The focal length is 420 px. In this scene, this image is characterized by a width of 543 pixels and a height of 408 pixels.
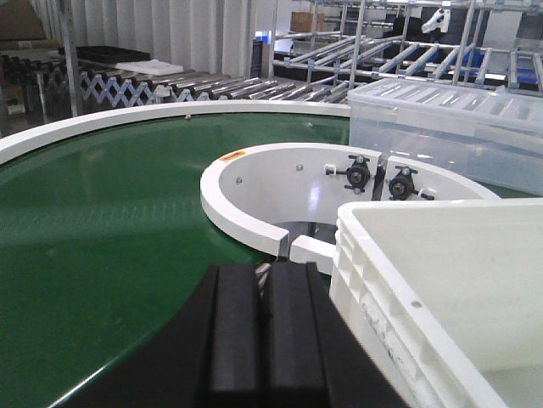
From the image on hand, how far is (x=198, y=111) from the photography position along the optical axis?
1.620 metres

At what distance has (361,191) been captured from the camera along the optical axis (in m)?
1.155

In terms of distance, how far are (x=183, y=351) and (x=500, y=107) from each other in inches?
49.29

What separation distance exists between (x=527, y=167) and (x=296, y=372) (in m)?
1.129

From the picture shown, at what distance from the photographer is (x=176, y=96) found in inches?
93.66

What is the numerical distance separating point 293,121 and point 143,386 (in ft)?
5.000

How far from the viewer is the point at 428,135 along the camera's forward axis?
1.117 metres

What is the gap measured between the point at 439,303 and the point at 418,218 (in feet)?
0.359

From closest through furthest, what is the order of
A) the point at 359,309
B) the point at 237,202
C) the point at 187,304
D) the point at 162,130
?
the point at 187,304 < the point at 359,309 < the point at 237,202 < the point at 162,130

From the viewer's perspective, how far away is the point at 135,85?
2.530m

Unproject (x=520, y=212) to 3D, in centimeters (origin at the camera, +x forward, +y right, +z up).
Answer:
(42.1, 25.6, -2.5)

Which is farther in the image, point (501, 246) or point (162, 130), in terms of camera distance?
point (162, 130)

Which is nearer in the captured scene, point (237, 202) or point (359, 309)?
point (359, 309)

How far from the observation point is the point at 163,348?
0.083 meters

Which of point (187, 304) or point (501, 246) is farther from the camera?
point (501, 246)

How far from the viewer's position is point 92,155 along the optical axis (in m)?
1.136

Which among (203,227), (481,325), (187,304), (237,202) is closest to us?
(187,304)

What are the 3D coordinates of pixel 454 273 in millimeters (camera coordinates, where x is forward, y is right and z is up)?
(435, 196, -90)

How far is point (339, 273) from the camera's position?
386 millimetres

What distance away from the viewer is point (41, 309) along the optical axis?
56.3cm

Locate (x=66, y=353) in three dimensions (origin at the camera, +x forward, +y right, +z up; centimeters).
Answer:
(49.9, -23.4, -19.8)

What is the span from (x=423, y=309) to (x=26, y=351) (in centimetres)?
46.0

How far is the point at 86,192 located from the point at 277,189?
0.487 metres
